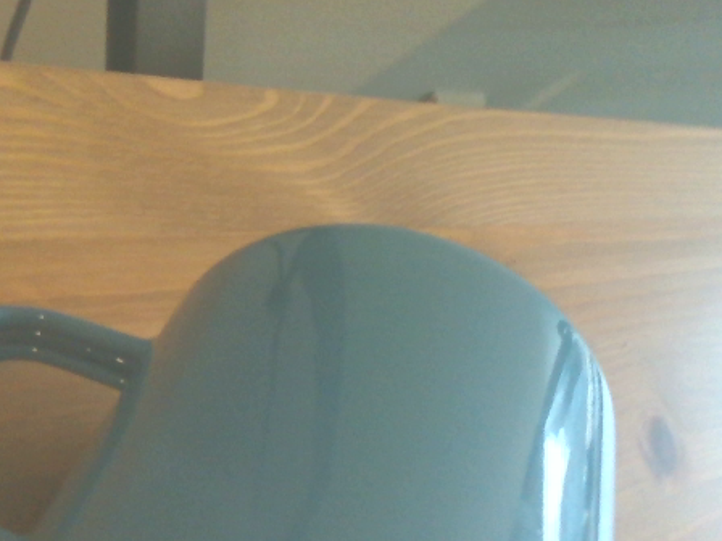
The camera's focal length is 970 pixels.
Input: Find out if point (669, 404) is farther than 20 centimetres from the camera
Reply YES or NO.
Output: YES
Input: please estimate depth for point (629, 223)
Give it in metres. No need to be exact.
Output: roughly 0.33 metres
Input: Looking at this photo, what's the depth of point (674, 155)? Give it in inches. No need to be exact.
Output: roughly 15 inches
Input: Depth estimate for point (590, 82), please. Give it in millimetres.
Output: roughly 971 millimetres
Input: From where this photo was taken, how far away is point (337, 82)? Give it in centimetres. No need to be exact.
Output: roughly 82 centimetres
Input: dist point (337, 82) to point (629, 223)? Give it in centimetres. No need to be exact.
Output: roughly 51 centimetres
